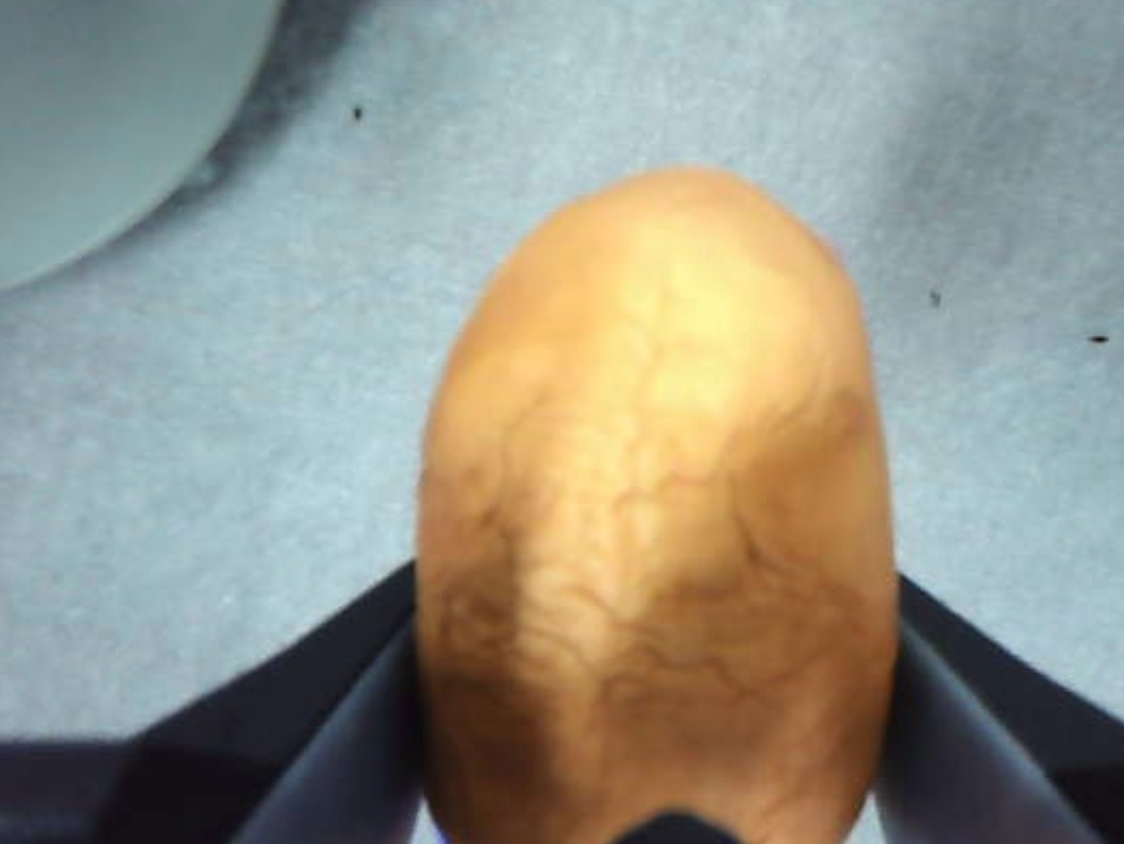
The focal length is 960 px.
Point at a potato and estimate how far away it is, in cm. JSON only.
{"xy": [658, 618], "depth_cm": 8.0}
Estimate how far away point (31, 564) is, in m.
0.322
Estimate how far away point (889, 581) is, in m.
0.100
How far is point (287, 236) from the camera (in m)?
0.320
